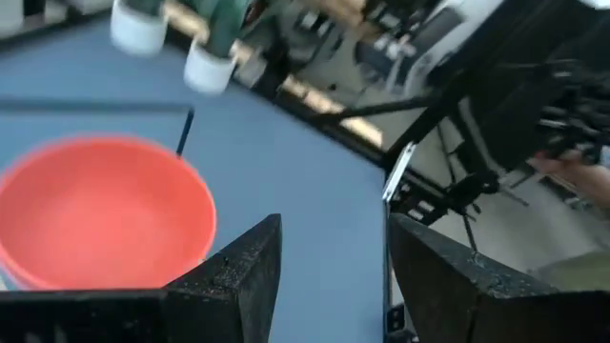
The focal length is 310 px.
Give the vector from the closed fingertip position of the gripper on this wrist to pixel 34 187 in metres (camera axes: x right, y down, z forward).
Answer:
(-0.222, -0.009, 0.127)

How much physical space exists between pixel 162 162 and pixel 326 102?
64.9 centimetres

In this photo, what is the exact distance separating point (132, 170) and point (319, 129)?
0.543m

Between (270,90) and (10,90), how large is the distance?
0.474 metres

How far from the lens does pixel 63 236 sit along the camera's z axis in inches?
10.02

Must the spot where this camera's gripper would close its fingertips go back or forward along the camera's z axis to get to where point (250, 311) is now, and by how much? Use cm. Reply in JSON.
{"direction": "back", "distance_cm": 4.3}

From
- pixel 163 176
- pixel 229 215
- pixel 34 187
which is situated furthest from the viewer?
pixel 229 215

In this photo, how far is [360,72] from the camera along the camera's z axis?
2643mm

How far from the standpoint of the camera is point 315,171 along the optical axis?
26.74 inches

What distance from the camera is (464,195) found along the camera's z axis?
0.863m

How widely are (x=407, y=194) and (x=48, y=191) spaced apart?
0.798 m

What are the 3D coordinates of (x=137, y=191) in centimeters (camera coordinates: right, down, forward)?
(-17.5, 1.8, 31.6)

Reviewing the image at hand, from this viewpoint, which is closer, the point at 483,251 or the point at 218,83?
the point at 218,83

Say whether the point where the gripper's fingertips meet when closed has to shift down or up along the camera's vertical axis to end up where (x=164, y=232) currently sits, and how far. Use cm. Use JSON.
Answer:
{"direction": "down", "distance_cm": 3.9}

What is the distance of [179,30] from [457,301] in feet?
2.729

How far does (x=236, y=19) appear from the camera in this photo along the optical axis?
1.852ft

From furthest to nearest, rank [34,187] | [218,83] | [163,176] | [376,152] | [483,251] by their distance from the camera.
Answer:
1. [483,251]
2. [376,152]
3. [218,83]
4. [163,176]
5. [34,187]

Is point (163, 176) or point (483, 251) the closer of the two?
point (163, 176)

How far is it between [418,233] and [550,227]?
14.451 ft

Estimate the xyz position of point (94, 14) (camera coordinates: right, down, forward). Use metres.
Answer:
(-0.428, -0.322, 0.613)

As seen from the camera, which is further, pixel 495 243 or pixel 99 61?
pixel 495 243

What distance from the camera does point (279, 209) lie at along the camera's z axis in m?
0.545

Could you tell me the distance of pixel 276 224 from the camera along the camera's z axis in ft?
0.320

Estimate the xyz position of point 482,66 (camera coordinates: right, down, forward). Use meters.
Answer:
(0.361, -0.224, 0.632)

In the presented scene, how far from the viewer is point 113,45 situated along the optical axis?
1.939 feet

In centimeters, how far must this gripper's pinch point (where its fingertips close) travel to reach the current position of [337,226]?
50.5

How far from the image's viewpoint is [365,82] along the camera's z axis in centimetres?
267.0
